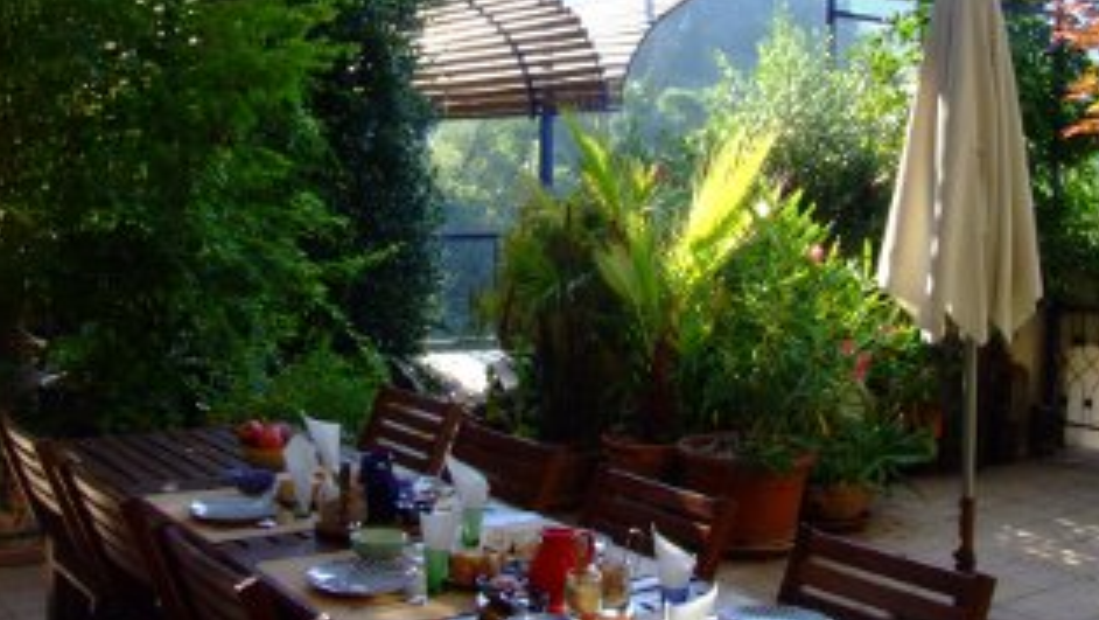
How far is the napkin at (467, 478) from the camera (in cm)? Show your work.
Opposite edges: (455, 457), (475, 508)
True size ≈ 12.8 cm
Apparent size = √((475 − 455)² + (508 − 457)²) = 55 px
Focal length ≈ 1360 px
Depth = focal length × true size / apparent size = 1360 × 12.8 / 55 = 316.5 cm
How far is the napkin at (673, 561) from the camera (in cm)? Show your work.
Opposite edges: (655, 525), (662, 588)
True size ≈ 12.0 cm
Apparent size = √((662 − 655)² + (588 − 525)²) = 63 px
Depth = focal length × true size / apparent size = 1360 × 12.0 / 63 = 259.0 cm
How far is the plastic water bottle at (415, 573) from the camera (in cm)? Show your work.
Opposite edges: (415, 542), (416, 605)
True size ≈ 13.4 cm
Apparent size = √((416 − 415)² + (605 − 542)²) = 63 px
Depth = focal length × true size / apparent size = 1360 × 13.4 / 63 = 289.3 cm
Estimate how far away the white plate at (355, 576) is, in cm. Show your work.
Opposite edges: (305, 576), (406, 581)
True size ≈ 21.1 cm
Apparent size = √((406 − 305)² + (581 − 576)²) = 101 px
Depth = focal length × true size / apparent size = 1360 × 21.1 / 101 = 284.1 cm
